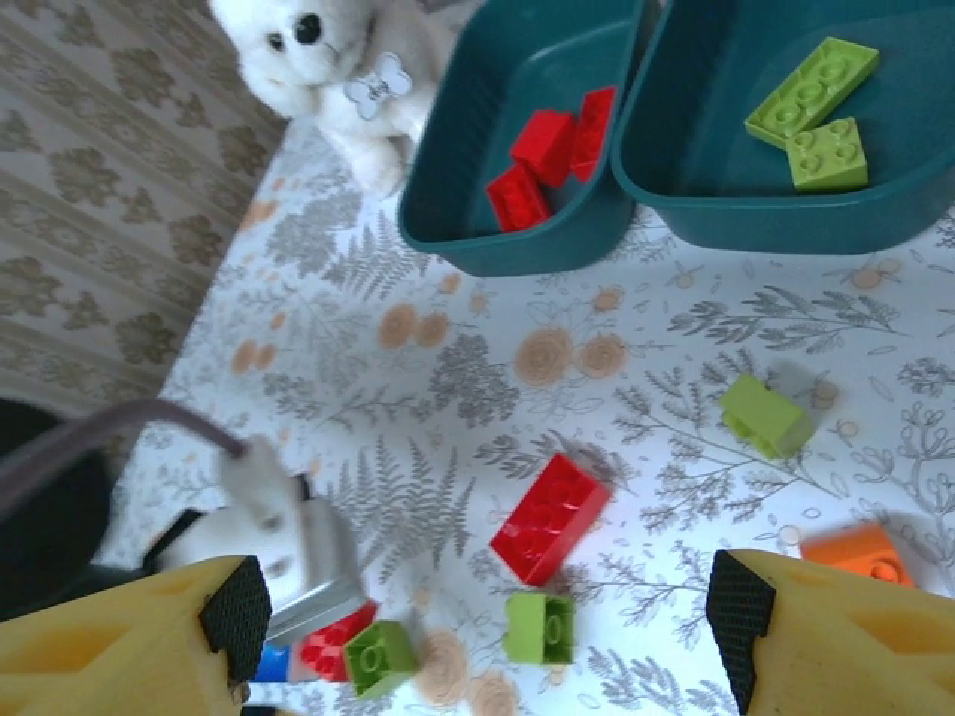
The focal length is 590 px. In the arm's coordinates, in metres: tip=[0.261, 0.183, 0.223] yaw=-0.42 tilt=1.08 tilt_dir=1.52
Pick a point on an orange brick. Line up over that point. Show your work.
Orange brick: pixel (857, 552)
Going straight down, the gripper lands at: (769, 641)
Gap right in the image ≈ 0.044 m
Gap up in the image ≈ 0.027 m
Image right, in the arm's axes = (cos(yaw), sin(yaw)) = (cos(-0.42), sin(-0.42)) = (0.913, -0.408)
Image up, in the arm's axes = (-sin(yaw), cos(yaw)) = (0.408, 0.913)
Move = gap right × image right + gap up × image up = 0.044 × (0.913, -0.408) + 0.027 × (0.408, 0.913) = (0.051, 0.007) m
Goal = tip + move = (0.261, 0.183) + (0.051, 0.007) = (0.312, 0.190) m
Distance to move = √(0.051² + 0.007²) = 0.051 m
Already lined up (within 0.02 m)? 0.051 ≥ 0.02, so no
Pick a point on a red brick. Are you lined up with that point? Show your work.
Red brick: pixel (549, 518)
Going straight down, the gripper lands at: (769, 641)
Gap right in the image ≈ -0.089 m
Gap up in the image ≈ 0.063 m
Image right, in the arm's axes = (cos(yaw), sin(yaw)) = (cos(-0.42), sin(-0.42)) = (0.913, -0.408)
Image up, in the arm's axes = (-sin(yaw), cos(yaw)) = (0.408, 0.913)
Move = gap right × image right + gap up × image up = -0.089 × (0.913, -0.408) + 0.063 × (0.408, 0.913) = (-0.056, 0.094) m
Goal = tip + move = (0.261, 0.183) + (-0.056, 0.094) = (0.205, 0.277) m
Distance to move = √((-0.056)² + 0.094²) = 0.109 m
Lined up (within 0.02 m)? 0.109 ≥ 0.02, so no
